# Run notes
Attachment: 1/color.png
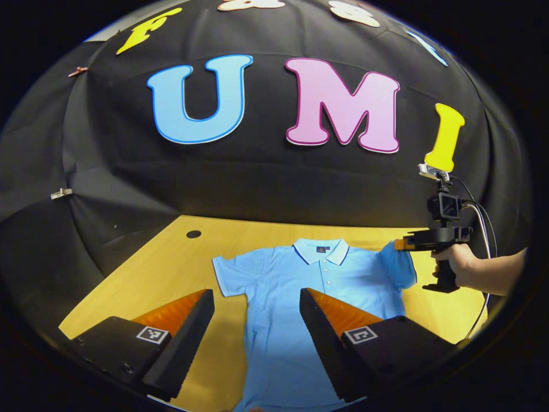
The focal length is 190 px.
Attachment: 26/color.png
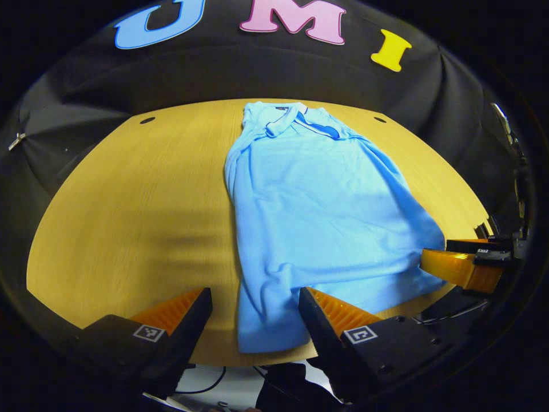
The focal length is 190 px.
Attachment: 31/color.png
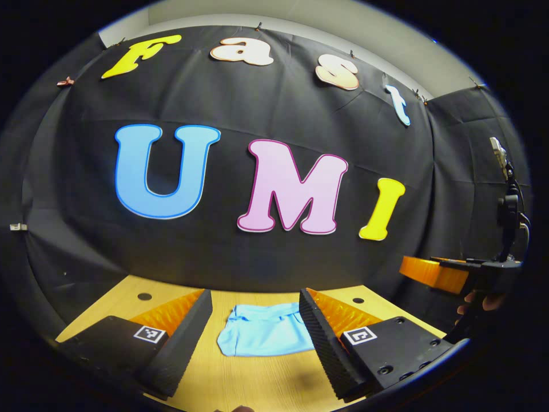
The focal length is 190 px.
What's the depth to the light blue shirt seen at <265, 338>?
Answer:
~15.3 inches
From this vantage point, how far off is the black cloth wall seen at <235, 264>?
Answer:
~23.1 inches
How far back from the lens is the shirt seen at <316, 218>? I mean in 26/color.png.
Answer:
~8.2 inches
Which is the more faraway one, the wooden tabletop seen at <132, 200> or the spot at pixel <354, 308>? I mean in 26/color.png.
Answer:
the wooden tabletop seen at <132, 200>
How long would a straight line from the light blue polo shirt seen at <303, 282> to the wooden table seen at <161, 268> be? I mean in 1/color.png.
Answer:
~14.8 inches
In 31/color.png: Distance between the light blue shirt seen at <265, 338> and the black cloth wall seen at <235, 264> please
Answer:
~11.9 inches
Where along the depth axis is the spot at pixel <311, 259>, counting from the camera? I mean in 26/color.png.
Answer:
~6.7 inches
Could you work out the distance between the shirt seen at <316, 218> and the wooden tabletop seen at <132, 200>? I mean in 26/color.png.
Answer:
~9.8 inches
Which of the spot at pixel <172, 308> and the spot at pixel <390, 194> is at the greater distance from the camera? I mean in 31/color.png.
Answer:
the spot at pixel <390, 194>
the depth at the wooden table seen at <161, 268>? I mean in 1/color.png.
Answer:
~15.7 inches
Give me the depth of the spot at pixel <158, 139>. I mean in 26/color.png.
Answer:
~13.0 inches
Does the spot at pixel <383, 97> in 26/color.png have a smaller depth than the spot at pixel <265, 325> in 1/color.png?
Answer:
no
